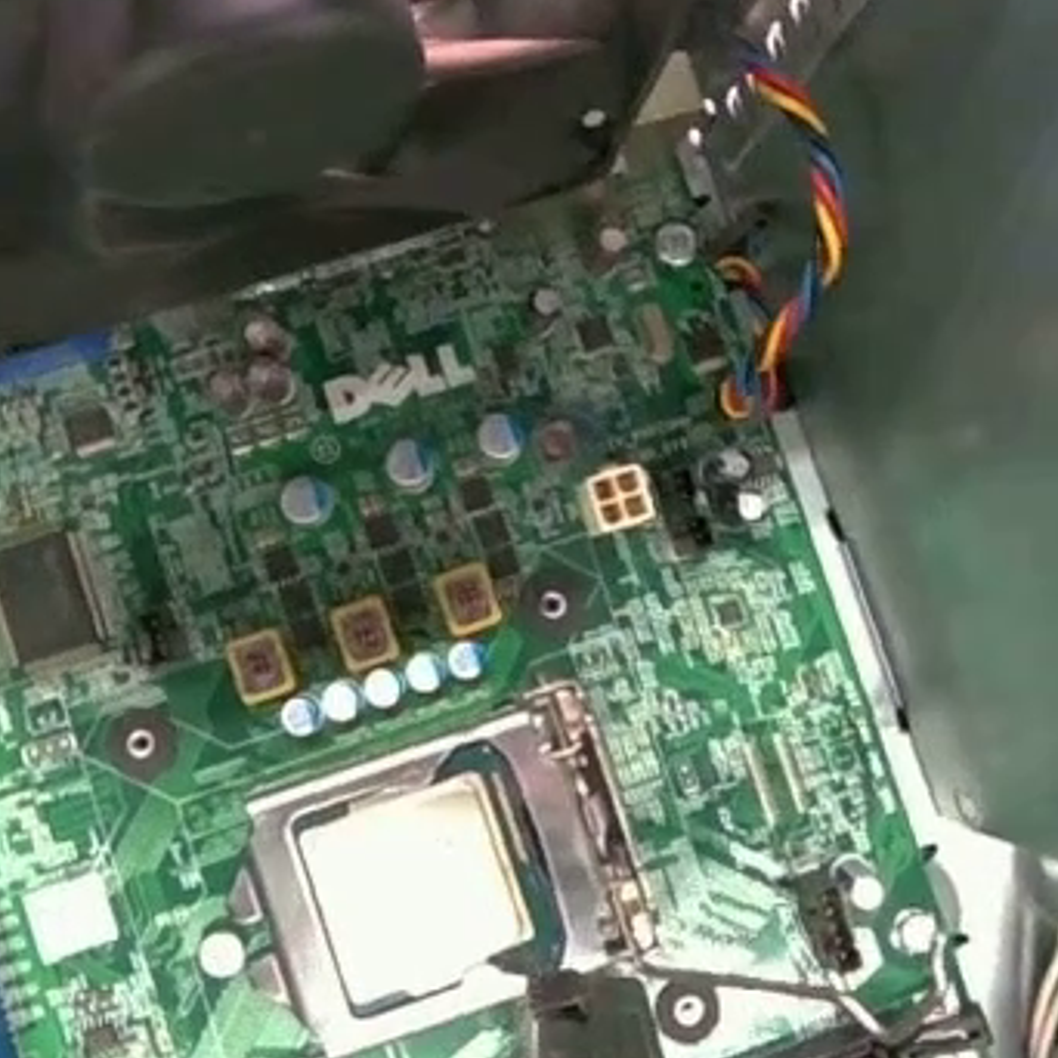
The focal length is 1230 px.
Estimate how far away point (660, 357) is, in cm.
22.5
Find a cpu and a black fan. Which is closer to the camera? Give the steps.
Cpu: at (416, 889), depth ≈ 20.7 cm
Black fan: at (239, 63), depth ≈ 10.9 cm
Depths: 10.9 < 20.7
Closer to the camera: black fan
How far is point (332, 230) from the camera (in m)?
0.17
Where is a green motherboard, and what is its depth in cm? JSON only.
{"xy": [146, 685], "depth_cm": 21.1}
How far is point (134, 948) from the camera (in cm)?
20.6
